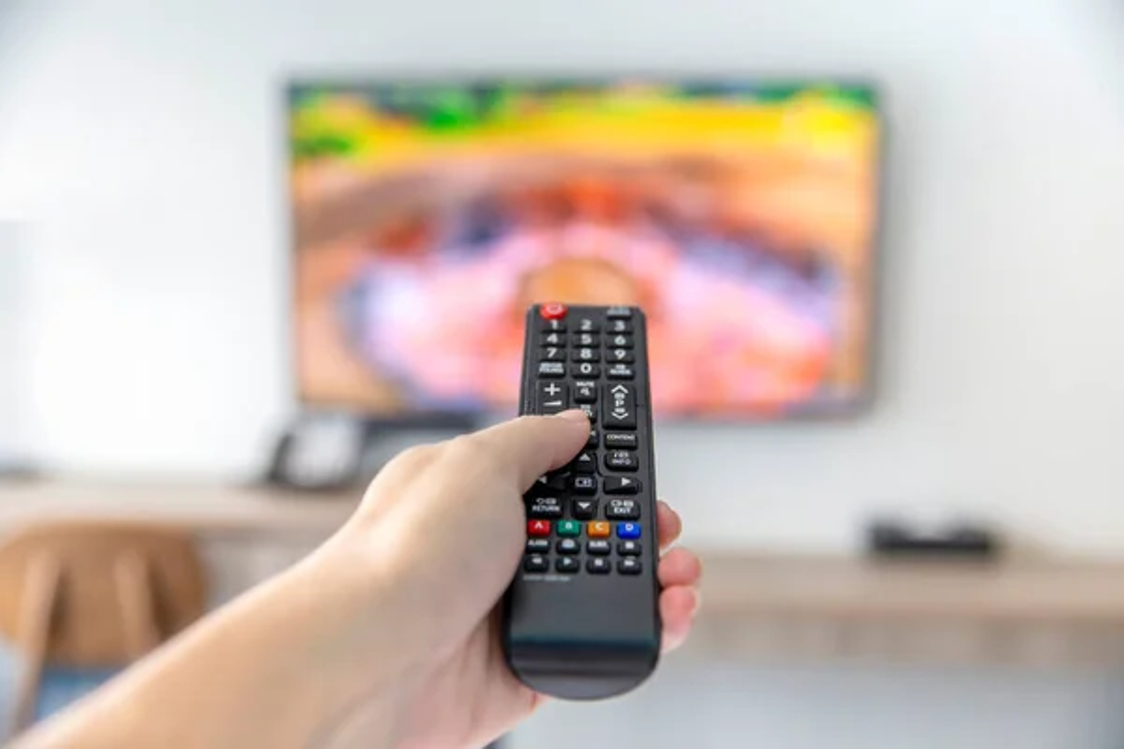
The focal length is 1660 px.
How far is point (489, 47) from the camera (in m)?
2.758
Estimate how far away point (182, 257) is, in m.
2.838
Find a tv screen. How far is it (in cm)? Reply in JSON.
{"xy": [581, 231], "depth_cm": 272.2}
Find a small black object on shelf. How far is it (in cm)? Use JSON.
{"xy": [931, 542], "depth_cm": 268.6}
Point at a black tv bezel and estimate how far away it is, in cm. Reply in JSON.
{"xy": [600, 79], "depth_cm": 267.8}
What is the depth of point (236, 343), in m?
2.853
